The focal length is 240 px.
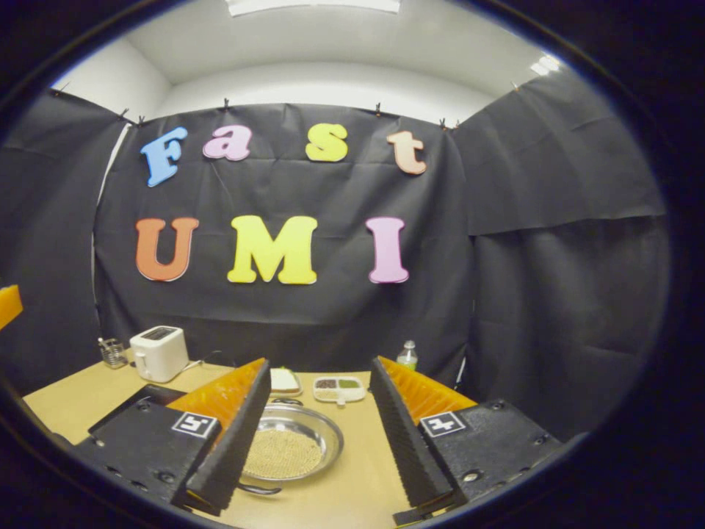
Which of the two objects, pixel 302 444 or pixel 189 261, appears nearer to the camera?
pixel 302 444

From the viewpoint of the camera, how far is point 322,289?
942 millimetres

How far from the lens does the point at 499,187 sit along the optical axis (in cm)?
85.4

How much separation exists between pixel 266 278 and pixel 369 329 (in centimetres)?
49.1

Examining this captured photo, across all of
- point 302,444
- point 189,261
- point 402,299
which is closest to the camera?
point 302,444

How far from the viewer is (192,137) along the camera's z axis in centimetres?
82.9

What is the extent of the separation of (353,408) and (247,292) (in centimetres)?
63.8

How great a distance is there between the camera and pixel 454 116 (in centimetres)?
124.1

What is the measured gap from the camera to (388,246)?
99.8 cm

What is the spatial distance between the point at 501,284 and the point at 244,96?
5.955 feet

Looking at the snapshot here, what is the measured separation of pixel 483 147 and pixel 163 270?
162.3cm

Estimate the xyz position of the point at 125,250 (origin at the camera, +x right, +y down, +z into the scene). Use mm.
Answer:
(-1020, -82, 699)

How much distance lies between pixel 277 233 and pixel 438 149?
39.41 inches

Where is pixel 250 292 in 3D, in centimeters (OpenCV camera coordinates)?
(-41.1, 12.6, 88.0)

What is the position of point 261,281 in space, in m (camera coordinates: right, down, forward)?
(-0.368, 0.076, 0.899)

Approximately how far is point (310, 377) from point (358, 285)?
0.453 meters

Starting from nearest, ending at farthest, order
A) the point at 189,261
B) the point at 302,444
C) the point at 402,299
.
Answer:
the point at 302,444
the point at 189,261
the point at 402,299

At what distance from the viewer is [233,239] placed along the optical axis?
0.876 meters

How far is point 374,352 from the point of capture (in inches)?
37.91

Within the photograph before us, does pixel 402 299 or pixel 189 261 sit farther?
pixel 402 299

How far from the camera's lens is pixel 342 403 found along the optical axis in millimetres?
571

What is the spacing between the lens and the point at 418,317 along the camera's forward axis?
101.1cm

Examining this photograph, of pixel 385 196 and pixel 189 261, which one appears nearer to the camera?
pixel 189 261
